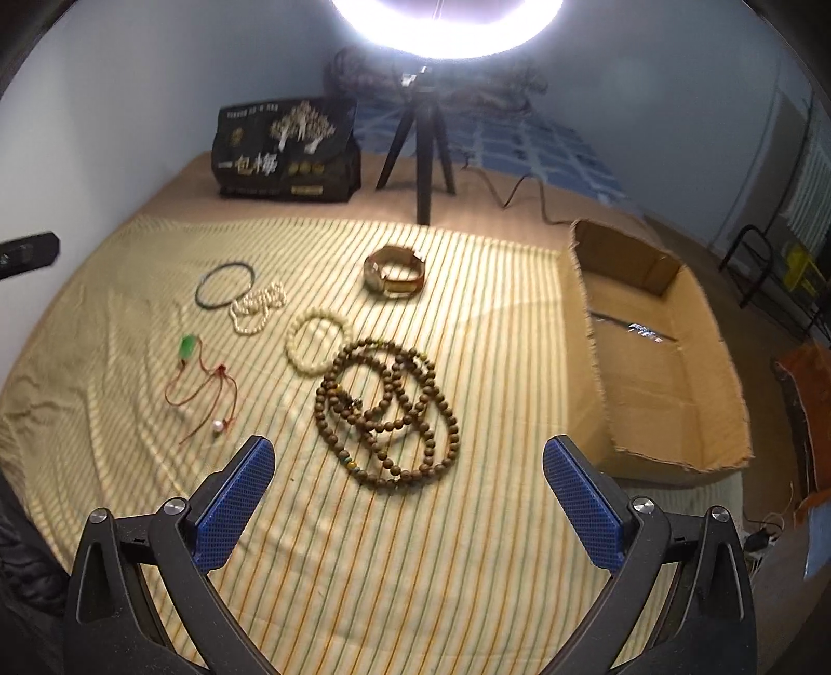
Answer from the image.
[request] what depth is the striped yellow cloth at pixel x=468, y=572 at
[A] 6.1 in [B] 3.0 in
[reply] [A] 6.1 in
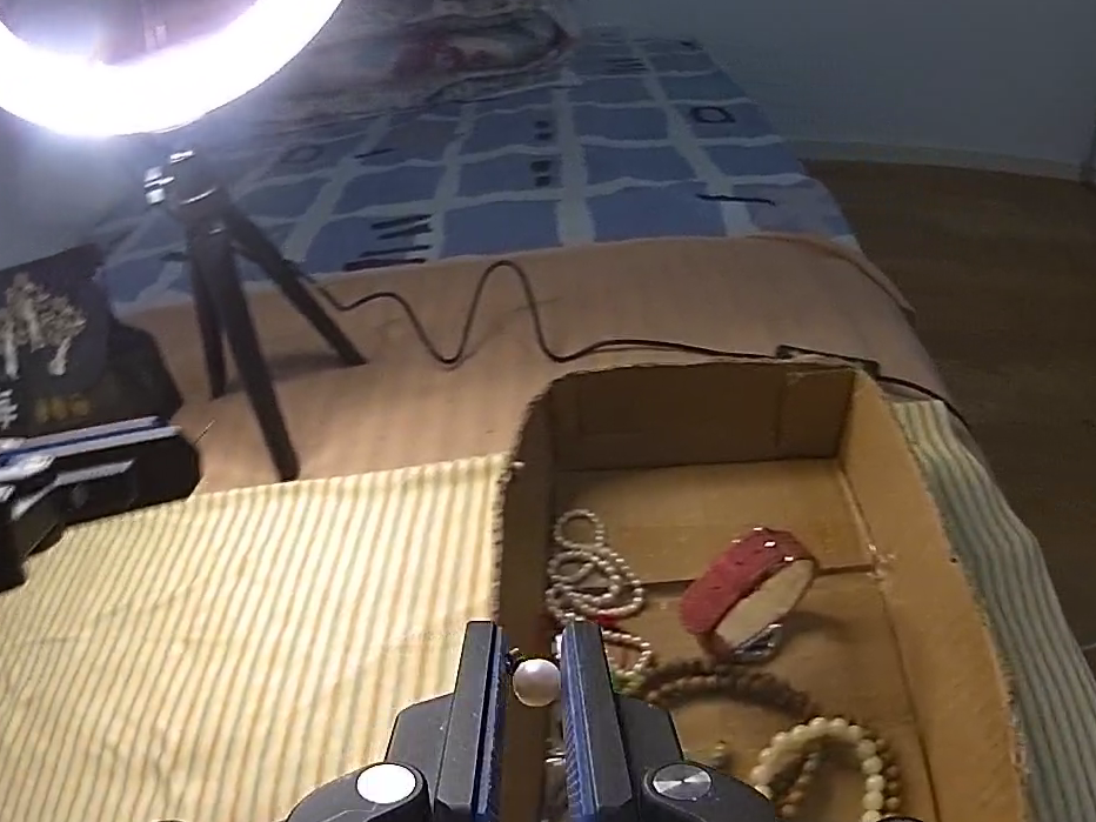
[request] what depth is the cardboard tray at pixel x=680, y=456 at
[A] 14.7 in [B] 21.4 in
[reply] [A] 14.7 in
